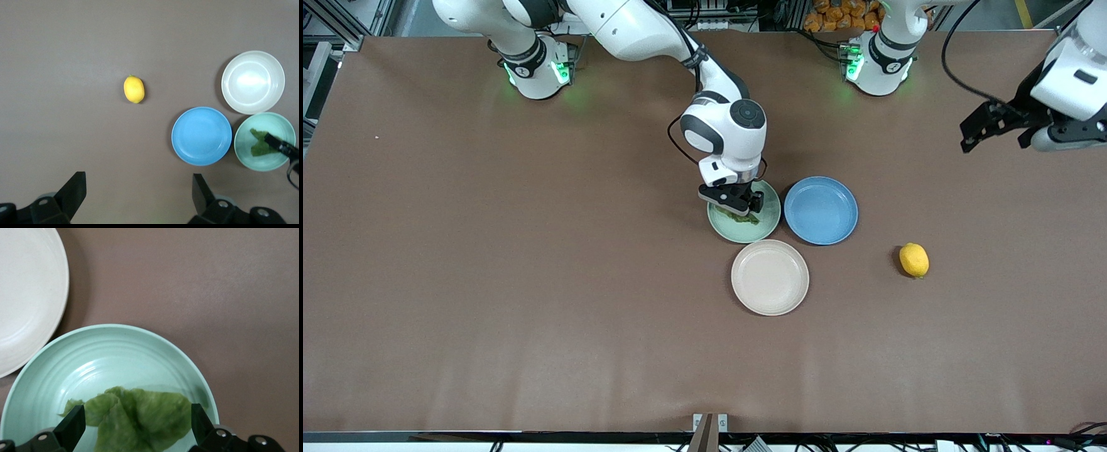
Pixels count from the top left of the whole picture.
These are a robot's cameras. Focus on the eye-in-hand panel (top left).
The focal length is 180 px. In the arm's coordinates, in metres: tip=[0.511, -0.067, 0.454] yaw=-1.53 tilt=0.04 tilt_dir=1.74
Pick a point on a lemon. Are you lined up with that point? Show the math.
Lemon: pixel (134, 89)
Going straight down, the gripper lands at: (153, 119)
Gap right in the picture ≈ -0.054 m
Gap up in the picture ≈ 0.099 m
Picture right, in the arm's axes = (cos(yaw), sin(yaw)) = (cos(-1.53), sin(-1.53)) = (0.041, -0.999)
Picture up, in the arm's axes = (-sin(yaw), cos(yaw)) = (0.999, 0.041)
Move = gap right * picture right + gap up * picture up = -0.054 * (0.041, -0.999) + 0.099 * (0.999, 0.041) = (0.097, 0.058) m
Target = tip + move = (0.511, -0.067) + (0.097, 0.058) = (0.608, -0.009) m
Distance to move = sqrt(0.097^2 + 0.058^2) = 0.113 m
Lined up (within 0.02 m)? 0.113 >= 0.02, so no
